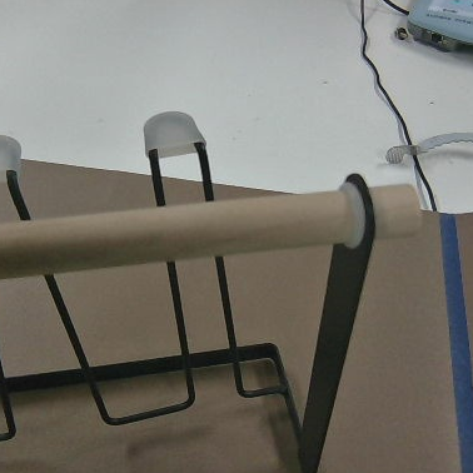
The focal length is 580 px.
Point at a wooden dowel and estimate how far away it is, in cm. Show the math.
Location: (35, 248)
Edges: (76, 217), (82, 269)
Size in pixels = sqrt((82 - 76)**2 + (269 - 217)**2) = 52 px
Real size ~ 1.3 cm
Distance = focal length * real size / size in pixels = 580 * 1.3 / 52 = 14.5 cm
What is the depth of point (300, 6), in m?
0.827
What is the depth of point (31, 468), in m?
0.280
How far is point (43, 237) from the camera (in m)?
0.141
